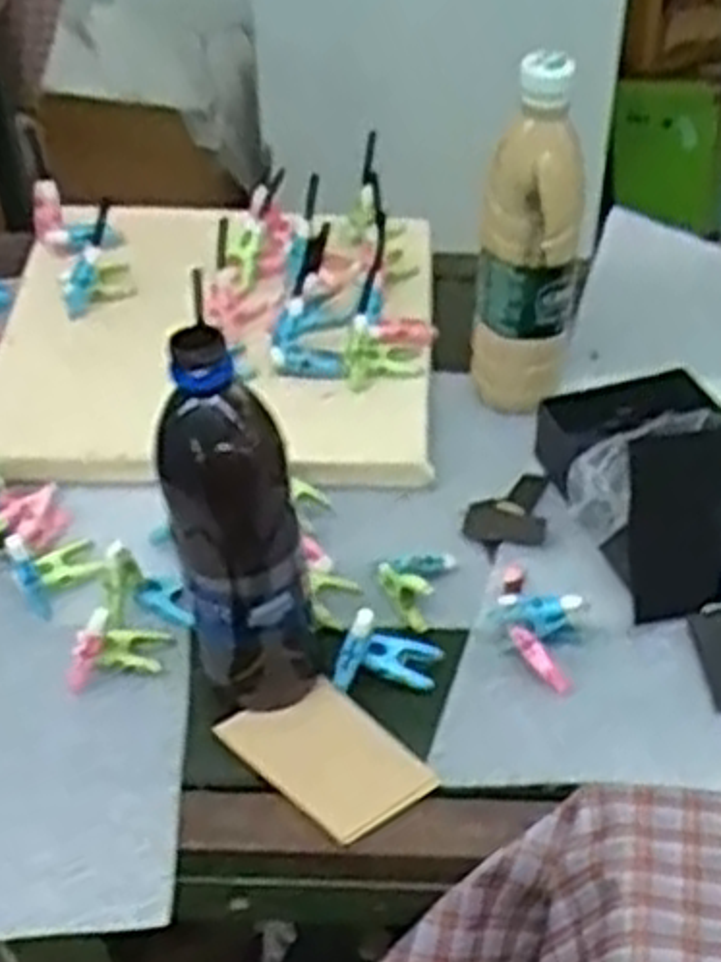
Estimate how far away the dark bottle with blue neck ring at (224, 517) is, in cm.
65.2
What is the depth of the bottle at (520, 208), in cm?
83.7
